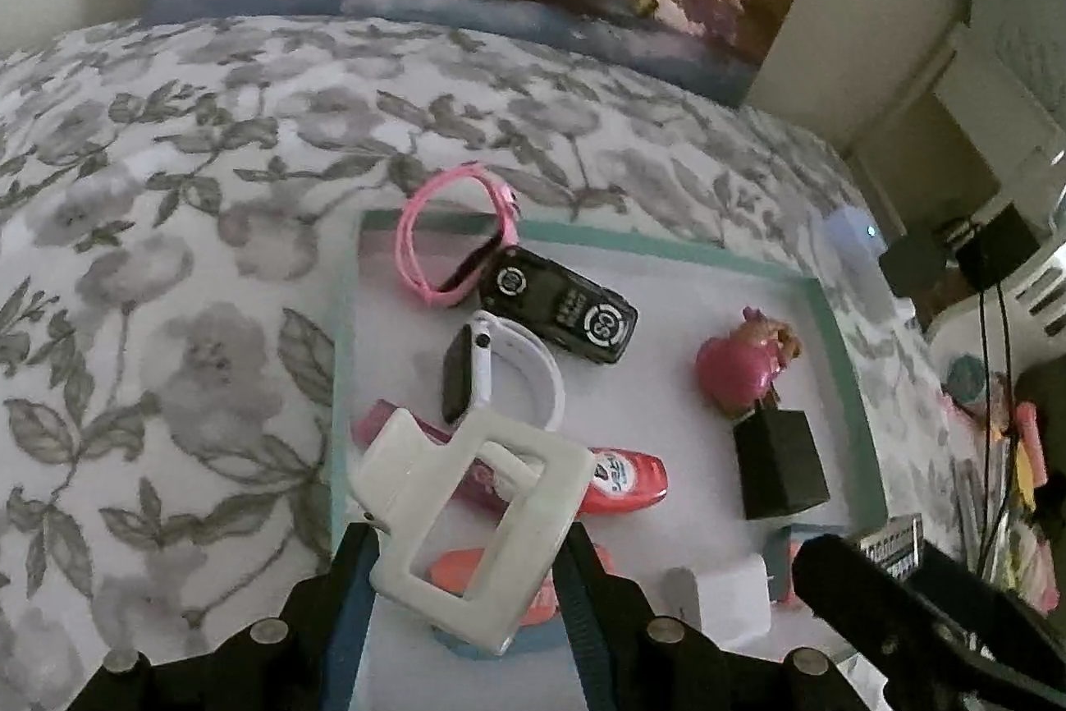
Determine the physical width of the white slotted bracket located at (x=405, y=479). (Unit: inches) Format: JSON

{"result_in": 1.8}

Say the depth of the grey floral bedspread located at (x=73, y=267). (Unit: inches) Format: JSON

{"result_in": 8.1}

